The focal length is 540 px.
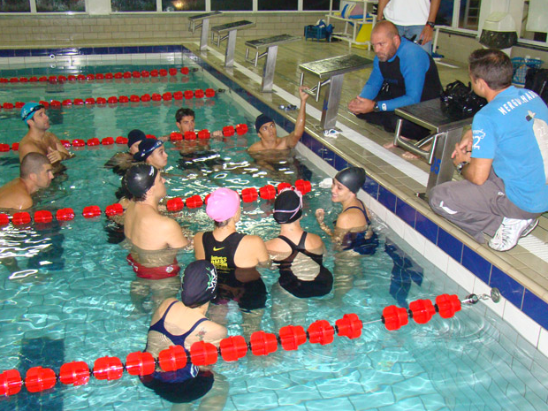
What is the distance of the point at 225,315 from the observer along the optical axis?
11.8ft

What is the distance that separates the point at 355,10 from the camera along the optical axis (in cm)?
1236

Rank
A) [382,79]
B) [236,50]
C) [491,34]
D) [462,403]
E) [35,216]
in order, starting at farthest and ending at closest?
[236,50], [491,34], [382,79], [35,216], [462,403]

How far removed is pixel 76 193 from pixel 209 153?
184cm

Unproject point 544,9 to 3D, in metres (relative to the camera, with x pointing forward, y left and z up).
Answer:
(8.67, -4.33, 3.14)

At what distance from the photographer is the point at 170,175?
620cm

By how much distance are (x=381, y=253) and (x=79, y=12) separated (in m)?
12.8

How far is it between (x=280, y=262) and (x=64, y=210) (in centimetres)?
233

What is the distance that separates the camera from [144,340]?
135 inches

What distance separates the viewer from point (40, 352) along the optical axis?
11.0ft

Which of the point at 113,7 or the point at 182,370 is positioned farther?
the point at 113,7

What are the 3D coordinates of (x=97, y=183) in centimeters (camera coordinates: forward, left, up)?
(598, 193, 24)

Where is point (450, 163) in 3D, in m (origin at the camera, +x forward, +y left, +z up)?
(4.13, -1.34, 0.32)

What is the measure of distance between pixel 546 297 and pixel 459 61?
8720 millimetres

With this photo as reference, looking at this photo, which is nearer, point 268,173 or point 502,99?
point 502,99

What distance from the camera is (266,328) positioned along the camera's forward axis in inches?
140

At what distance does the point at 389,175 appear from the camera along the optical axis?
493 cm

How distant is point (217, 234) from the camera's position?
3.62 m

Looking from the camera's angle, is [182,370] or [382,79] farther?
[382,79]

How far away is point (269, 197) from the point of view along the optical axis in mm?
5531

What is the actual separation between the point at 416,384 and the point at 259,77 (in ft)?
23.9

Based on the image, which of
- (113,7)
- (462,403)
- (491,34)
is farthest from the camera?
(113,7)

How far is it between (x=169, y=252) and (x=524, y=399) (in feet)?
8.23
